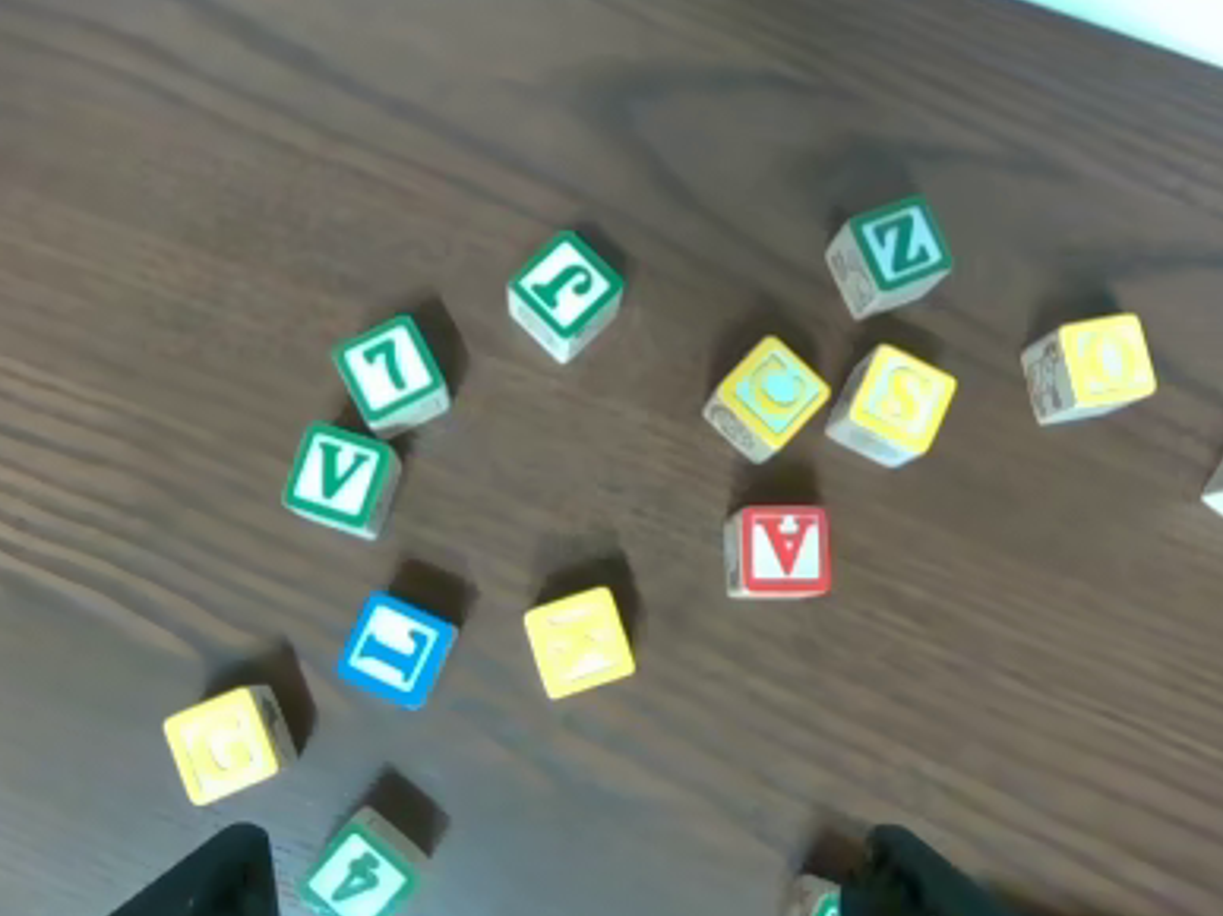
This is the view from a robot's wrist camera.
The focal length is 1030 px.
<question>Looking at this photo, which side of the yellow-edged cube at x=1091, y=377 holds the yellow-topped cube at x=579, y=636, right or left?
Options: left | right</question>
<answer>left</answer>
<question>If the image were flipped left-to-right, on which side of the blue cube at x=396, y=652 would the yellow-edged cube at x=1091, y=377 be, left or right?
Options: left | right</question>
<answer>left</answer>
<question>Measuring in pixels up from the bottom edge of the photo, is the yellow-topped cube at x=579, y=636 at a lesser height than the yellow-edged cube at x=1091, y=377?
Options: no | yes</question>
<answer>yes</answer>
